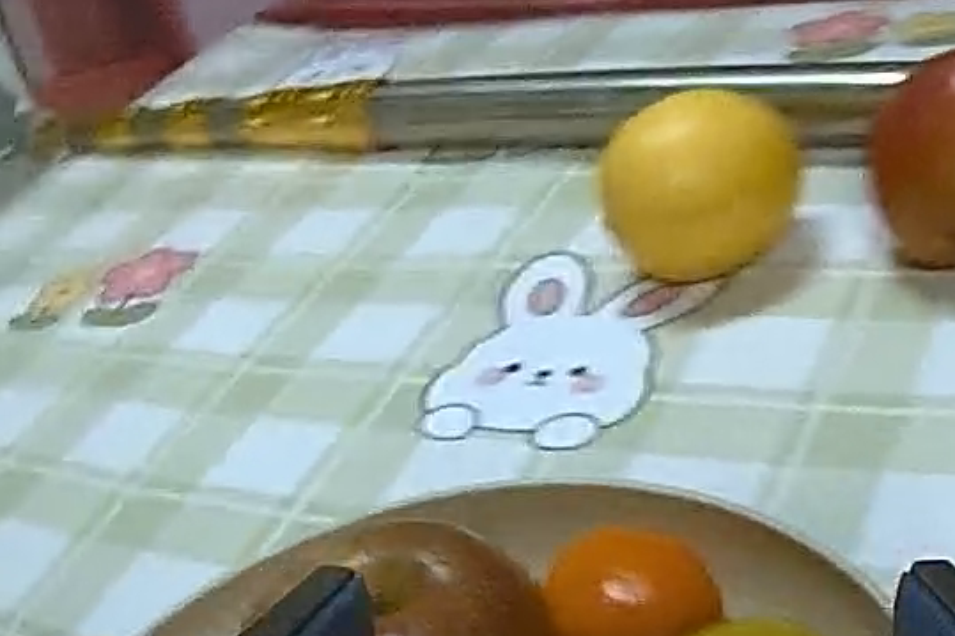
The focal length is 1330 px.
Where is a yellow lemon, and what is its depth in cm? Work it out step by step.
Position in the image: (698, 179)
Endpoints: (599, 185), (798, 185)
Size in pixels = 798 - 599 = 199 px
Actual size ≈ 5.8 cm
Depth = focal length × actual size / size in pixels = 1330 × 5.8 / 199 = 38.8 cm
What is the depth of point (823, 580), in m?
0.25
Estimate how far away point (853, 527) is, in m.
0.30
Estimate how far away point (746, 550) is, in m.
0.27
